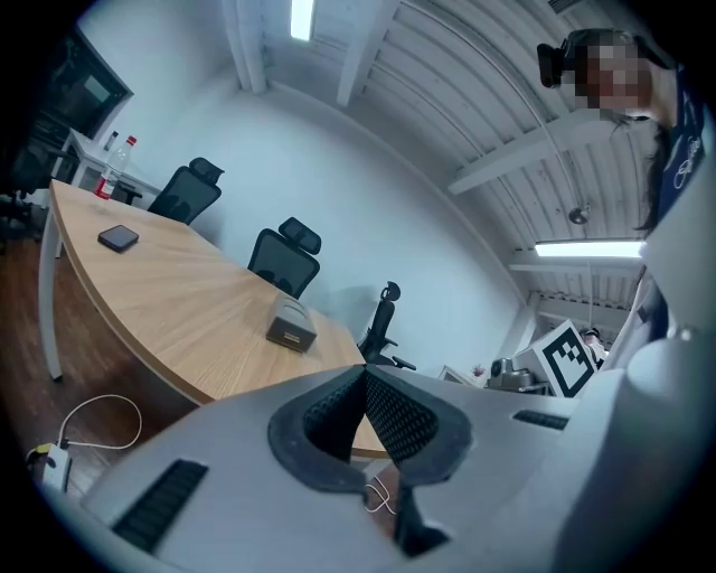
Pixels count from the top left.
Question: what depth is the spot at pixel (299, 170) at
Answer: around 60.8 inches

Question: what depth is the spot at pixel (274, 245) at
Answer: around 43.9 inches

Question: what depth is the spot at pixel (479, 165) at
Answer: around 54.2 inches

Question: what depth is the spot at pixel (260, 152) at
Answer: around 55.2 inches

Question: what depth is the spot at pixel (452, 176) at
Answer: around 73.1 inches

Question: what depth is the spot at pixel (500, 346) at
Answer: around 103.6 inches

